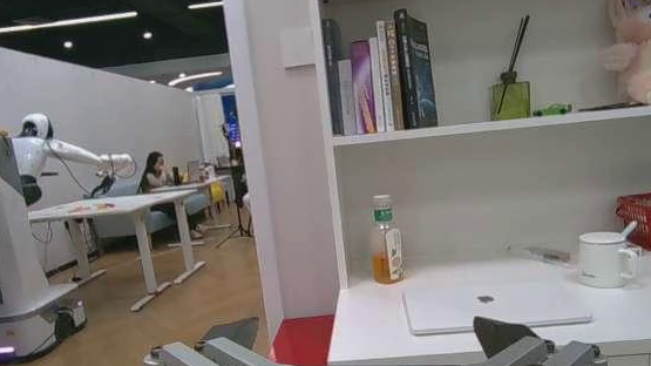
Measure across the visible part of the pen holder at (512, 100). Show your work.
Physical size ≈ 9.0 cm
Edges: (491, 102), (529, 100)
Size in pixels = √((529 − 491)² + (102 − 100)²) = 38 px
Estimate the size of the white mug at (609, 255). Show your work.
Physical size ≈ 10.6 cm
Edges: (609, 232), (609, 287)
Size in pixels = 287 − 232 = 55 px
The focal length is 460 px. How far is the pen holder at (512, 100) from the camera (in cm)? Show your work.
Distance = focal length × physical size / size in pixels = 460 × 9.0 / 38 = 108.9 cm
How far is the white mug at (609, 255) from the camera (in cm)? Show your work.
Distance = focal length × physical size / size in pixels = 460 × 10.6 / 55 = 88.7 cm
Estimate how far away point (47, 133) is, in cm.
250.8
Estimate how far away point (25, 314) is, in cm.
253.6
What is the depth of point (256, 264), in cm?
368.7
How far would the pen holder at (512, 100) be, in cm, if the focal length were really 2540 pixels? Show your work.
Distance = focal length × physical size / size in pixels = 2540 × 9.0 / 38 = 601.6 cm
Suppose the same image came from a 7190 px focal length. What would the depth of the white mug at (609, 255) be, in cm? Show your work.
Distance = focal length × physical size / size in pixels = 7190 × 10.6 / 55 = 1385.7 cm
